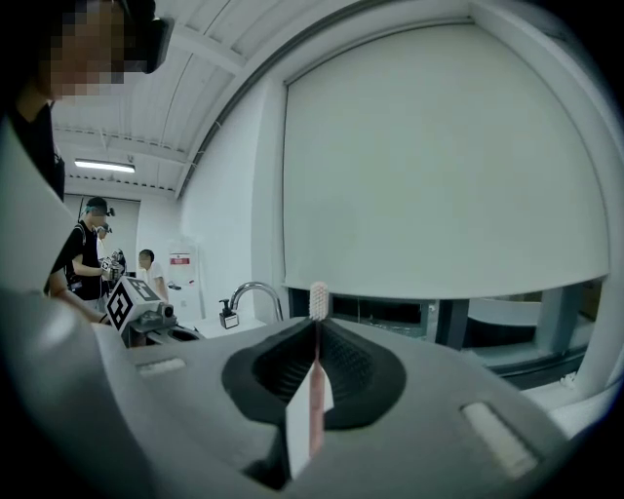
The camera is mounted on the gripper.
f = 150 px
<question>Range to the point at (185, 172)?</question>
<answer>Maybe 211.5 cm.</answer>
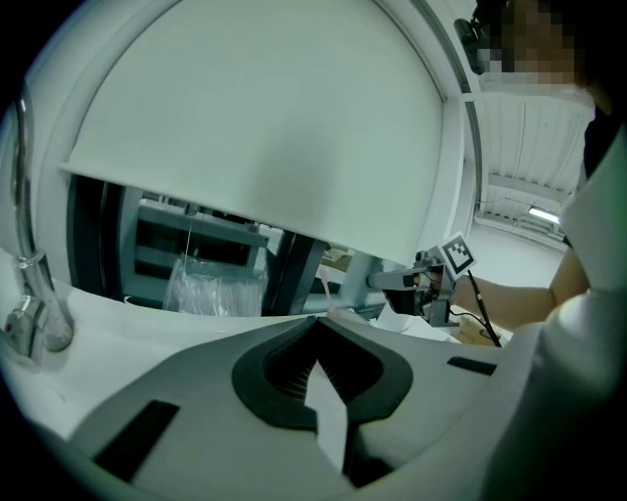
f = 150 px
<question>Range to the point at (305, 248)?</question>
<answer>Maybe 54.0 cm.</answer>
